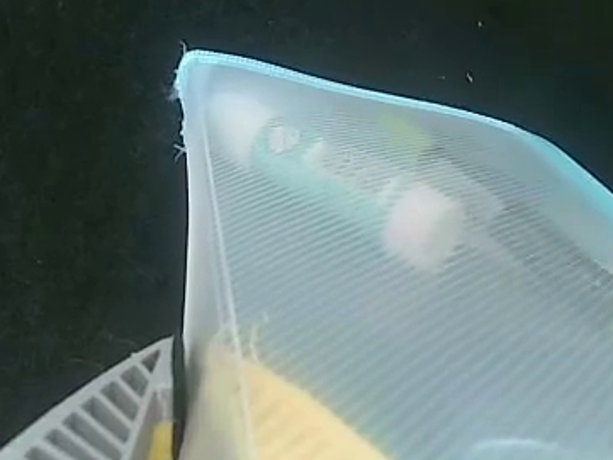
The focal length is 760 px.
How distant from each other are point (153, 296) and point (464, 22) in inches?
5.80

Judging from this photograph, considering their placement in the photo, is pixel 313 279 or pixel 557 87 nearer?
pixel 313 279

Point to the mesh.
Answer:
(454,352)

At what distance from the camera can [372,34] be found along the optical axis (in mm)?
278

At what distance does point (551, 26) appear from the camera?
0.931 feet

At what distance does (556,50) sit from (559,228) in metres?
0.077

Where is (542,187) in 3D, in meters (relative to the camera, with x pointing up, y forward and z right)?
(0.014, 0.251, 0.076)

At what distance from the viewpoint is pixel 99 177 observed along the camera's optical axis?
263mm

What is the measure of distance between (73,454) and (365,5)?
21.2cm

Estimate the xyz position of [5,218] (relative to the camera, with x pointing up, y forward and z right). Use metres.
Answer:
(0.004, 0.259, -0.102)

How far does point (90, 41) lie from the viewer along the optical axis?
26.8 cm

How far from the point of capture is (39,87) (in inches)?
10.40

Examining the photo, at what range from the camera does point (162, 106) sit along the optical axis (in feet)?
0.879

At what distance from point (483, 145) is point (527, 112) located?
0.098 ft

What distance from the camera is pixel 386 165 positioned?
0.239m

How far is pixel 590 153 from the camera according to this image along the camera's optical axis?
0.279 meters
